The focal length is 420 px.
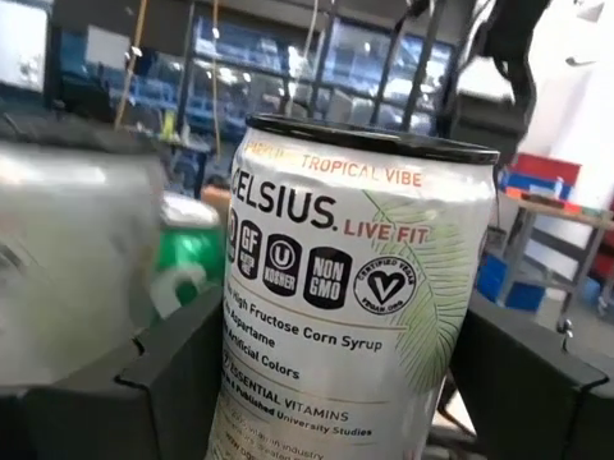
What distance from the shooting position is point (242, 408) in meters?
0.085

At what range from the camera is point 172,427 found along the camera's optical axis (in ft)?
0.220

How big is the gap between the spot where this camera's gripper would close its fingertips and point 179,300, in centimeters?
8.0

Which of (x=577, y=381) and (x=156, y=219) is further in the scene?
(x=156, y=219)

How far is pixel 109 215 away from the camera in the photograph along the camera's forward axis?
9.3 centimetres

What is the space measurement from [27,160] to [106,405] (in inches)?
2.44

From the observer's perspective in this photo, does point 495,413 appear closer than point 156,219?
Yes

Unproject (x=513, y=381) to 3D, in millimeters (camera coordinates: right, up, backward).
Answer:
(37, -27, -75)

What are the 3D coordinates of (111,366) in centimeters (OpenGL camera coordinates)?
(-3.1, -2.1, -6.4)

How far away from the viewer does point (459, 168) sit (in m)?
0.077

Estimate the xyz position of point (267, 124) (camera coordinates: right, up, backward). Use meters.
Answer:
(-0.008, 0.020, -0.079)

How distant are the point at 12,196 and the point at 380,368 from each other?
3.19 inches

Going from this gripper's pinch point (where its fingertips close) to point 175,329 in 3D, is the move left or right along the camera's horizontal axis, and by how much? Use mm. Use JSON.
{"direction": "left", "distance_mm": 32}

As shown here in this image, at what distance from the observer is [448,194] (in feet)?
0.243

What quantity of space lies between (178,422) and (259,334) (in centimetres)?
2.1

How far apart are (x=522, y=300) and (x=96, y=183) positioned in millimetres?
3798

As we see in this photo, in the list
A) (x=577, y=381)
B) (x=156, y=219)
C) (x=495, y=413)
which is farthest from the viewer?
(x=156, y=219)

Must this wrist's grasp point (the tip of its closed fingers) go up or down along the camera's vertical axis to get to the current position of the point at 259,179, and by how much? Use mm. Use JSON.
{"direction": "up", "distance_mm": 29}

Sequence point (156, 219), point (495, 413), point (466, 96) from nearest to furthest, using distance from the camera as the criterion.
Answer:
point (495, 413), point (156, 219), point (466, 96)

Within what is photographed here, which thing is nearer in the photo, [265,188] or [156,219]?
[265,188]

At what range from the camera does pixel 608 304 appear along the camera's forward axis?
3784mm

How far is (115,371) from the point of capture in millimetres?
62

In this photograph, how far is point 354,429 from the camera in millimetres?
82

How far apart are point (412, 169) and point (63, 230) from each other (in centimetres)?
7.2

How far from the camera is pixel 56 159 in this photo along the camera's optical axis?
0.089 meters

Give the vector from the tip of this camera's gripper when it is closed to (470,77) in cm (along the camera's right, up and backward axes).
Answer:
(16.0, 17.7, -31.9)

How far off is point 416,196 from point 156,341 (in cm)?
5.2
